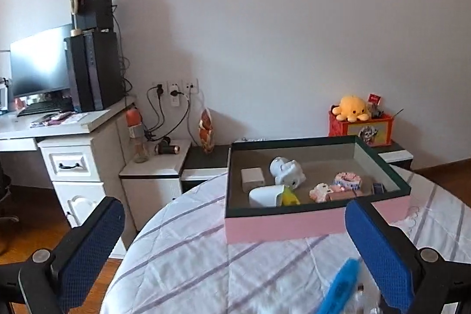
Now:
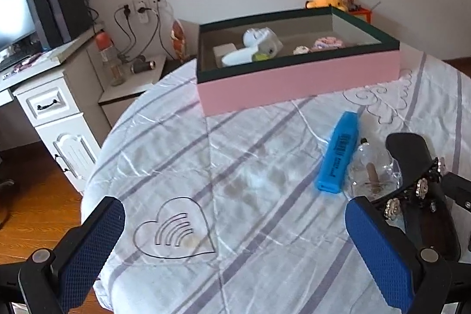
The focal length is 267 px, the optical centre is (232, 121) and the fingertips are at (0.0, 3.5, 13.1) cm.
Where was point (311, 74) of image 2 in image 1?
[326, 218]
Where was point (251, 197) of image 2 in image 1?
out of view
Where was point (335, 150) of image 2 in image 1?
[333, 295]
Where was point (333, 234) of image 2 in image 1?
out of view
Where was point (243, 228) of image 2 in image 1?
out of view
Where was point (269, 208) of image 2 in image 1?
out of view
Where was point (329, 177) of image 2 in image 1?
out of view
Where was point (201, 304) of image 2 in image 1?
out of view
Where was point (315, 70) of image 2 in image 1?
[330, 215]
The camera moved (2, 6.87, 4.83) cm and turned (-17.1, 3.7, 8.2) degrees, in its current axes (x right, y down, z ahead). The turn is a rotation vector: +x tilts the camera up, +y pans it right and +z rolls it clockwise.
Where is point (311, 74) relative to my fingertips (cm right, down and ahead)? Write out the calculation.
Same point in image 1: (326, 218)
Lens distortion: too large to triangulate
Estimated depth: about 31.5 cm
Right of the camera: about 9.7 cm
Down from the camera: about -5.8 cm
From the fingertips = (right, down, depth) - fingertips = (9.7, -5.8, 31.5) - (0.0, 3.5, 13.1) = (9.7, -9.3, 18.4) cm
Would the fingertips close on that exact spot? no
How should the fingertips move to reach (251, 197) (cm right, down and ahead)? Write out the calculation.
Same point in image 1: out of view, so can't triangulate
Estimated depth: about 21.6 cm
Right of the camera: about 1.6 cm
Down from the camera: about 6.3 cm
From the fingertips = (right, down, depth) - fingertips = (1.6, 6.3, 21.6) - (0.0, 3.5, 13.1) = (1.6, 2.8, 8.5) cm
Would the fingertips close on that exact spot? no
